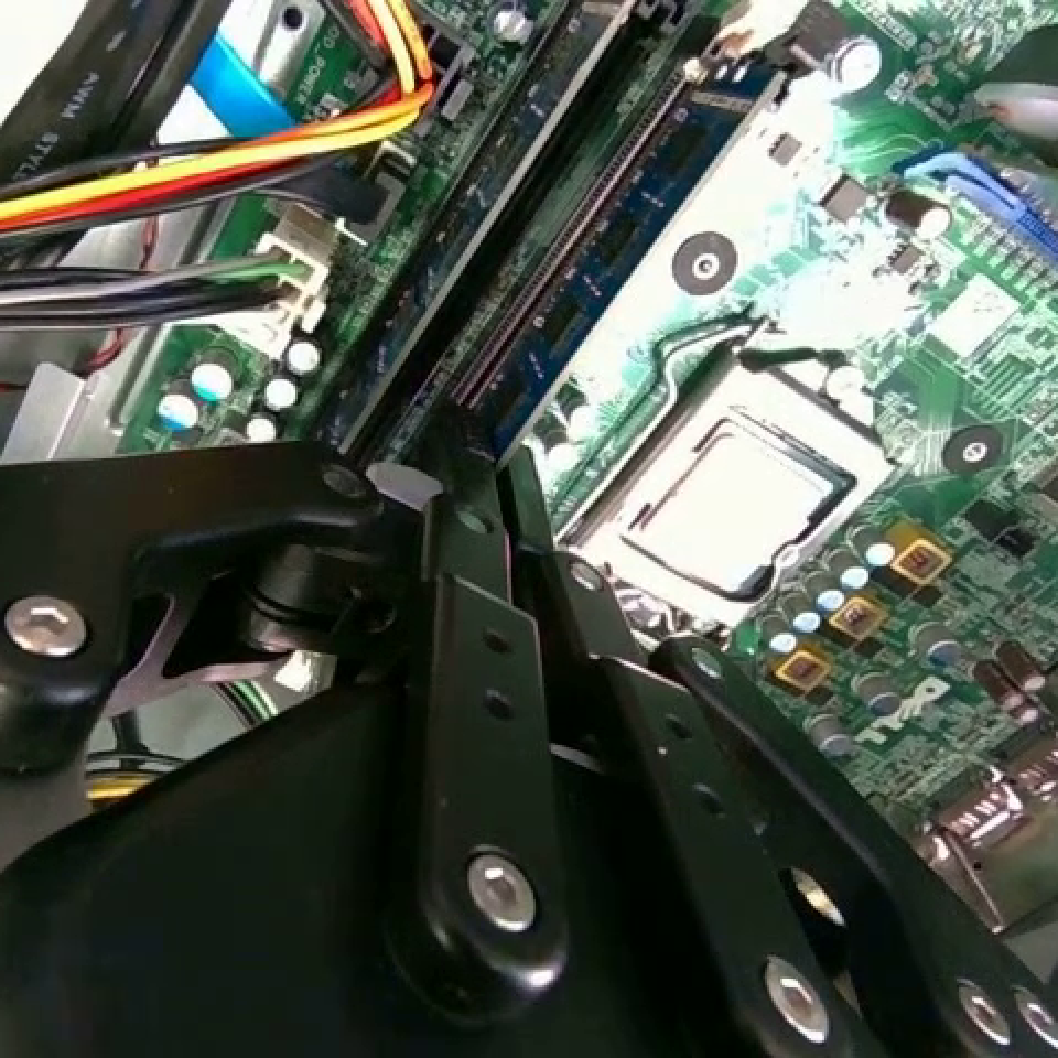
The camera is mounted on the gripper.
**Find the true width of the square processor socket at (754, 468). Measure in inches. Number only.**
2.1

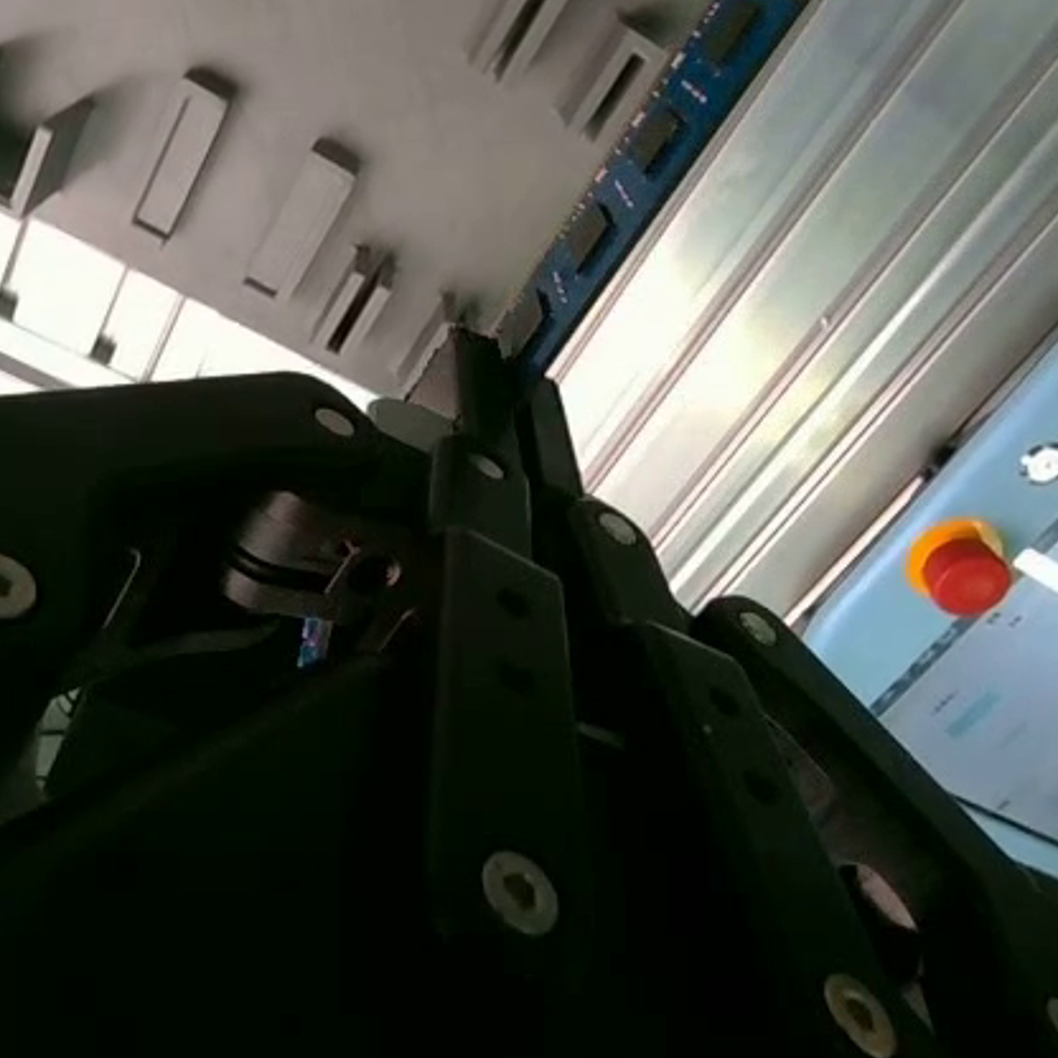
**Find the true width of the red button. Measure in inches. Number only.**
1.1

